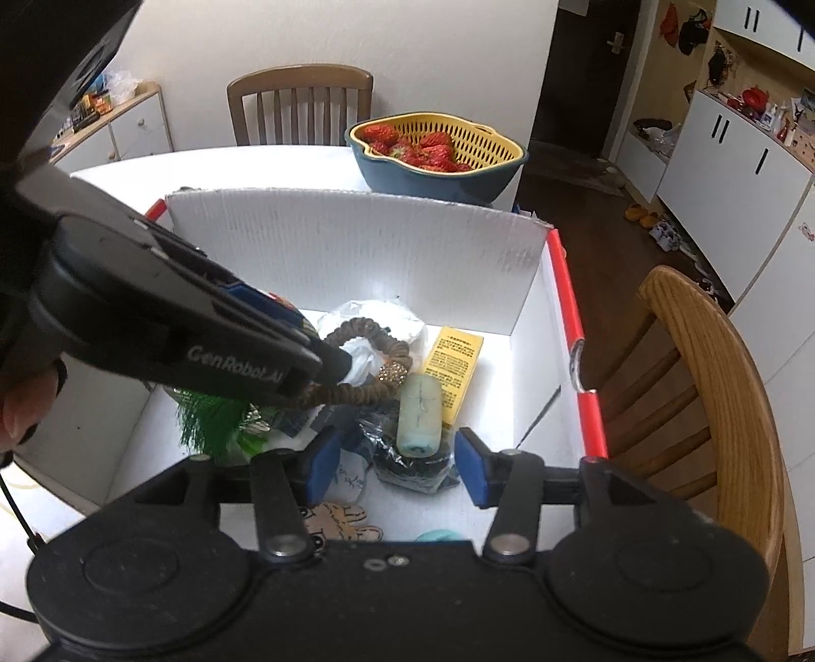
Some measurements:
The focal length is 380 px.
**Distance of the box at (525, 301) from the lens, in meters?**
0.27

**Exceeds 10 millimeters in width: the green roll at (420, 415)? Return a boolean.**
true

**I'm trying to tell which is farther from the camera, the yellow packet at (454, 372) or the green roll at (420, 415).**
yellow packet

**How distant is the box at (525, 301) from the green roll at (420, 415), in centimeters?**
13

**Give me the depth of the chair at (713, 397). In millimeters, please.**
303

